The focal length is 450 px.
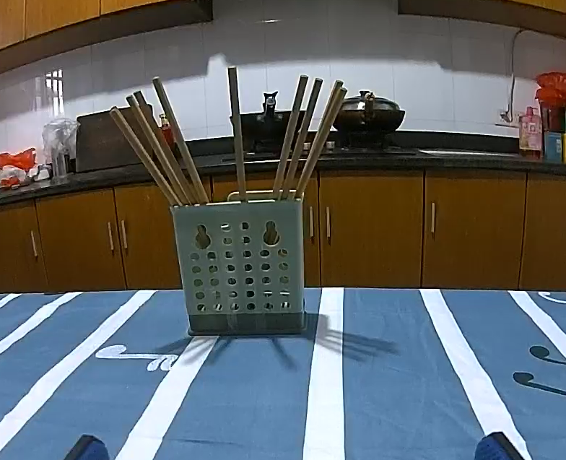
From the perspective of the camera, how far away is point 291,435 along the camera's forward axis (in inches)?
11.33

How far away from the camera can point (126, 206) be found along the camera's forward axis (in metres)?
1.594

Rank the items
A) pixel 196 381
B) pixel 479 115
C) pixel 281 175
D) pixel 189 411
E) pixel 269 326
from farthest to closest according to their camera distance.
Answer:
pixel 479 115 → pixel 269 326 → pixel 281 175 → pixel 196 381 → pixel 189 411

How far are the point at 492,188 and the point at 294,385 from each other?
142.2 cm

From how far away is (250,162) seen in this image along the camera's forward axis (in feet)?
5.062

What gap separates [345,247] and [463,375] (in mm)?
1244

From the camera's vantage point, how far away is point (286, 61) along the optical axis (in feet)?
6.614

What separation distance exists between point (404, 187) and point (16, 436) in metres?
1.448

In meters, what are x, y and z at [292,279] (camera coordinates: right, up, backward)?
(0.010, -0.050, -0.449)

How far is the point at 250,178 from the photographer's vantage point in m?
1.564

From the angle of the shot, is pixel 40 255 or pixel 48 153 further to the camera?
pixel 48 153

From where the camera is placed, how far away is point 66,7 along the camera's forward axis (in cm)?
165.0

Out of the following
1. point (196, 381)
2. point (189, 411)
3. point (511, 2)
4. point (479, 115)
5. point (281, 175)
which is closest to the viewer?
point (189, 411)

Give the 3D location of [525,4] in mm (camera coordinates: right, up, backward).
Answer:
(1024, 1046, -1554)

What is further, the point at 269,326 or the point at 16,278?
the point at 16,278

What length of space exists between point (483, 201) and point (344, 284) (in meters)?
0.612

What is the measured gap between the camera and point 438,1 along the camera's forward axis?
1708mm

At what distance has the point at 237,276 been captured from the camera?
17.73 inches

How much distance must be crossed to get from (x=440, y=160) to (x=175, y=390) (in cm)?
138.0

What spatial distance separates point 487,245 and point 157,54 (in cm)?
173.5

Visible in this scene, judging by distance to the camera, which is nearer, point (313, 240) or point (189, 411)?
point (189, 411)

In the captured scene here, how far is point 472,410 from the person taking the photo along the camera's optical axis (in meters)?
0.298

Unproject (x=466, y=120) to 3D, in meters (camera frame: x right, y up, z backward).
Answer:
(0.883, 0.569, -2.008)
